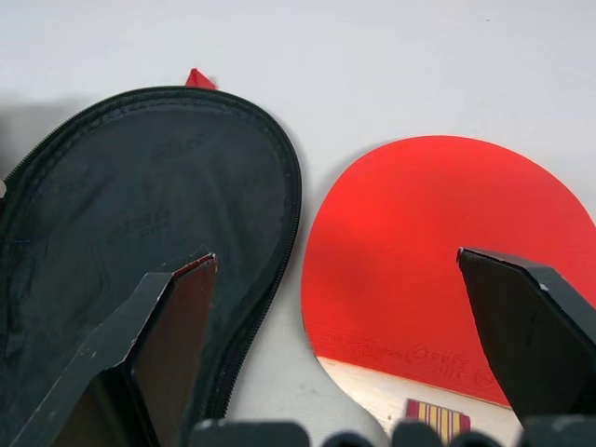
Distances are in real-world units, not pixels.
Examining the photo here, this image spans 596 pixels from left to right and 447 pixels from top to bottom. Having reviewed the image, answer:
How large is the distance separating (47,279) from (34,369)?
0.153ft

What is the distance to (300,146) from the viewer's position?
0.240 m

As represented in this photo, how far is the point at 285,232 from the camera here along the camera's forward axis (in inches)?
8.19

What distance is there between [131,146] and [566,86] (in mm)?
301

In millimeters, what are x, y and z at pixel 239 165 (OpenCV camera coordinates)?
(-33, -36, 230)

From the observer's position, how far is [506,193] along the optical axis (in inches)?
8.07

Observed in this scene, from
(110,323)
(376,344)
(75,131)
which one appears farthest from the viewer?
(75,131)

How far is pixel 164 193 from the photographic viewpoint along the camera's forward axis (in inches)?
8.84

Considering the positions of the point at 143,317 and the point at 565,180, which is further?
the point at 565,180

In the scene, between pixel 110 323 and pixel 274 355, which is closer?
pixel 110 323

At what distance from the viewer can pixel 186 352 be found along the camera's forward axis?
0.255 ft

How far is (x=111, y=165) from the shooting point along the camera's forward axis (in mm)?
236

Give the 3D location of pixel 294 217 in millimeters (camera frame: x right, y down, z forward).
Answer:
(1, -3, 210)

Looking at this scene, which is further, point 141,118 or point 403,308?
point 141,118

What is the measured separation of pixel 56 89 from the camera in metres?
0.280

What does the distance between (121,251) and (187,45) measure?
0.182 meters

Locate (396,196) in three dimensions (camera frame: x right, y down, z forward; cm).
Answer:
(5.9, -1.6, 20.9)

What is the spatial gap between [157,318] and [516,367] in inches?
2.88

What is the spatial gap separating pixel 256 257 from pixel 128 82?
181 millimetres

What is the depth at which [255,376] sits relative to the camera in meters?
0.182

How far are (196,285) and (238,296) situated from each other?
110 millimetres

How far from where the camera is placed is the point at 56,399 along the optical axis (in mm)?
53

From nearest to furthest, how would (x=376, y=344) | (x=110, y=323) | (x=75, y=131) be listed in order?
(x=110, y=323)
(x=376, y=344)
(x=75, y=131)
